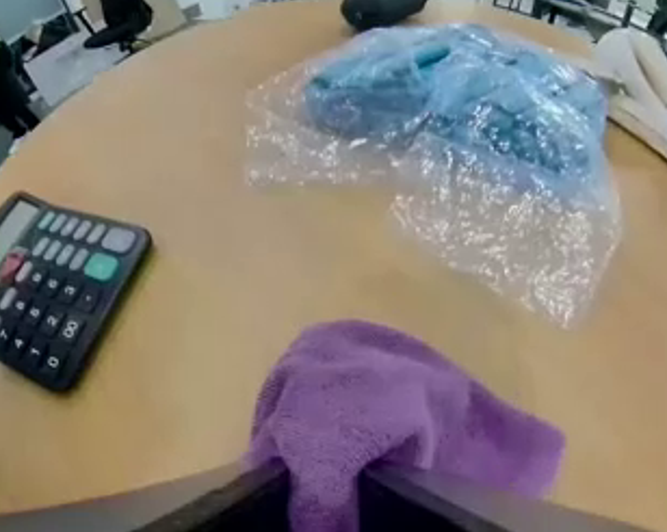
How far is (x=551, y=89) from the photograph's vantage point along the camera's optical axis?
0.702 feet

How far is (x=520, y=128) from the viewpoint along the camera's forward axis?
19.4cm

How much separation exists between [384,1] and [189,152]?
1.070 feet

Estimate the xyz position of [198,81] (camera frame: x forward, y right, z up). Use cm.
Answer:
(35.9, -16.2, 22.9)

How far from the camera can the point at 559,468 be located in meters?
0.114

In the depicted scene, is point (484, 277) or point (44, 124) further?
point (44, 124)

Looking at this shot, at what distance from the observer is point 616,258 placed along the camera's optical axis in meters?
0.171

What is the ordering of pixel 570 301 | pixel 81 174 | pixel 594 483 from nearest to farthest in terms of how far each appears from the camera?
pixel 594 483
pixel 570 301
pixel 81 174

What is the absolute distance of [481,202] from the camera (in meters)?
0.193

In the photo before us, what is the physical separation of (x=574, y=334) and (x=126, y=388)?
0.243 metres

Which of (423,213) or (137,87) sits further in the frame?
(137,87)

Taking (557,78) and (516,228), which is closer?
(516,228)

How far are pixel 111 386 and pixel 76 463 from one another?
4.8 centimetres

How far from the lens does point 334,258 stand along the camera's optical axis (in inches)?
7.37

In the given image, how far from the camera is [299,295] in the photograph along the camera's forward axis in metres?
0.175

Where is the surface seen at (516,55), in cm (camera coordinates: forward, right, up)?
(24.2, 15.8, 18.6)

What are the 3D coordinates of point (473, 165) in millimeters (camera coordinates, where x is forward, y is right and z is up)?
(202, 91, 67)

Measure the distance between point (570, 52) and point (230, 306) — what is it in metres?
0.524

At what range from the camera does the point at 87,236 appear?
201 mm

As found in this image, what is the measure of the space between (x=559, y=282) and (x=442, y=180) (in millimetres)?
95

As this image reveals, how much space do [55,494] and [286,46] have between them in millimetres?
501

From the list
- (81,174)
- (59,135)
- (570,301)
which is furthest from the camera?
(59,135)

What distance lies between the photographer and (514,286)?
166mm
